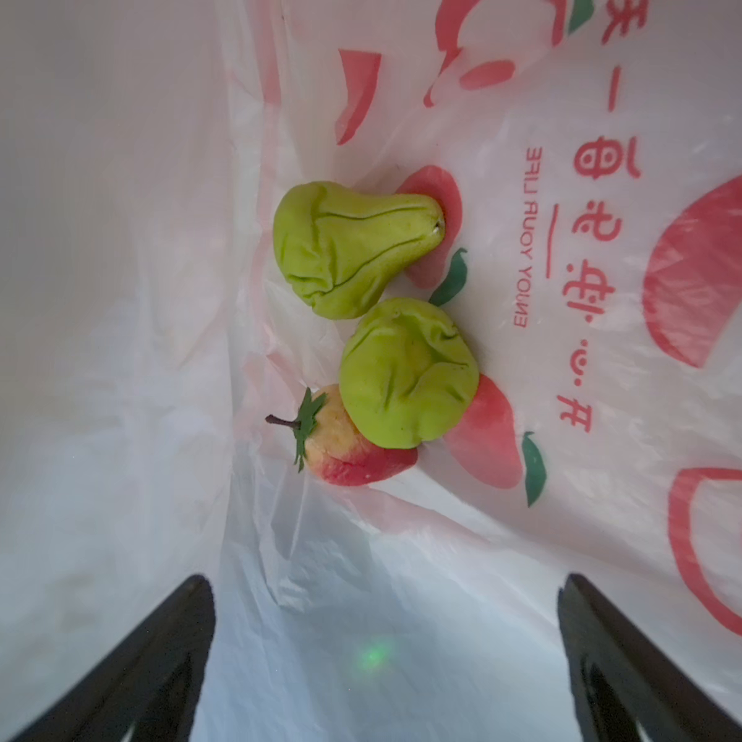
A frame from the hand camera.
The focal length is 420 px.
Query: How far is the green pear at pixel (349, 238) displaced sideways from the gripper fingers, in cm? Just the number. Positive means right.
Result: -1.3
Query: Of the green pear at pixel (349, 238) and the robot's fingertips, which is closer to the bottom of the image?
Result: the robot's fingertips
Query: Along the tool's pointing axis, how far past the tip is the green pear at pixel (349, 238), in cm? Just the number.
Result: 12.4
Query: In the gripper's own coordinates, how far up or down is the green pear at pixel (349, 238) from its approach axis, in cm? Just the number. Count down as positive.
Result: -5.3
